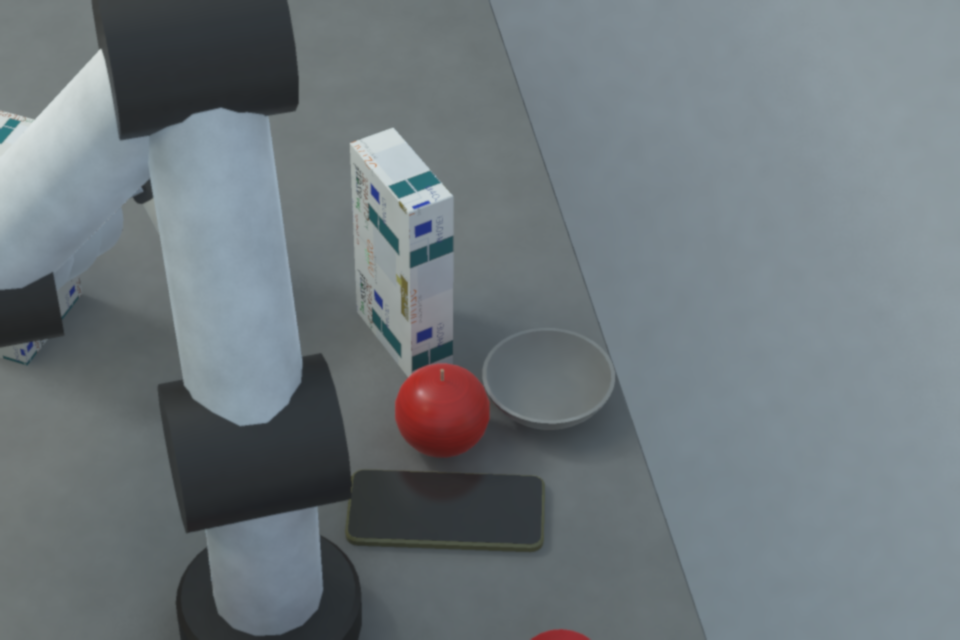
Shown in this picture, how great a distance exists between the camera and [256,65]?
47.89 inches

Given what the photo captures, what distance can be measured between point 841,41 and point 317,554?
1.849m

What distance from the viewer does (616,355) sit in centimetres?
260.9

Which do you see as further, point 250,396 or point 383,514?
point 383,514

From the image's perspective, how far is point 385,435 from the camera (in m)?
1.617

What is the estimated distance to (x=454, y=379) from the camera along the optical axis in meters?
1.569

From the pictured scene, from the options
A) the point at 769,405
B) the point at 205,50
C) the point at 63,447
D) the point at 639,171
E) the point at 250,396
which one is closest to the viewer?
the point at 205,50

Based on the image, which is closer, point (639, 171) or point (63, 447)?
point (63, 447)

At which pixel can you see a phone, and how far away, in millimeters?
[446, 510], 1553 millimeters

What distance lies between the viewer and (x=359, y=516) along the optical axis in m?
1.548

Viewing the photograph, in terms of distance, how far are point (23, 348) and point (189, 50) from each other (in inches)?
20.35

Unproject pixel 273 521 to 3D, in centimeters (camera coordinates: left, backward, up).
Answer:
(13.2, -135.7, -12.9)

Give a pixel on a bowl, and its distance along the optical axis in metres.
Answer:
(548, 378), 1.656 metres

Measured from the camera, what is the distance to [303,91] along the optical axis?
1916 mm

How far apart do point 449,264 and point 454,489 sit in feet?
0.554

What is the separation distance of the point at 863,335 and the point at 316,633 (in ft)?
4.431

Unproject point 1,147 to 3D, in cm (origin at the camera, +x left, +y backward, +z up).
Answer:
(35.7, -158.0, 12.9)

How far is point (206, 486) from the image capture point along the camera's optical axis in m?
1.305

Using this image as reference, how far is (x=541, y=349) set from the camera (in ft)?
5.449
